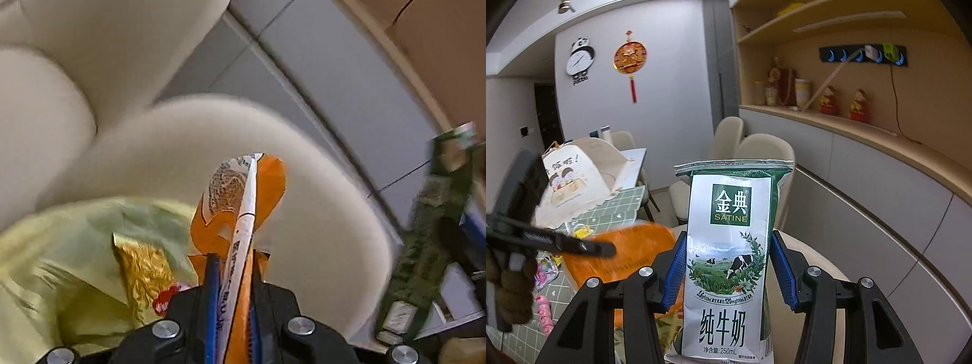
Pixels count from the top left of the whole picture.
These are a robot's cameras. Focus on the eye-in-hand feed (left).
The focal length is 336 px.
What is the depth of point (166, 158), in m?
0.28
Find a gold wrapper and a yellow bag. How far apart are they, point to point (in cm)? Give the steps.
Gold wrapper: at (144, 272), depth ~ 26.2 cm
Yellow bag: at (56, 267), depth ~ 21.3 cm
Offset across the image ~ 5.6 cm
Depth offset = 26.2 - 21.3 = 4.9 cm
Distance = sqrt(offset across the image**2 + depth offset**2) = sqrt(5.6**2 + 4.9**2) = 7.4 cm
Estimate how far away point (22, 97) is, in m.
0.63
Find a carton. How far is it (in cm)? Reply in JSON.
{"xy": [428, 240], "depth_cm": 17.2}
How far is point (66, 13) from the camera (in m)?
0.62
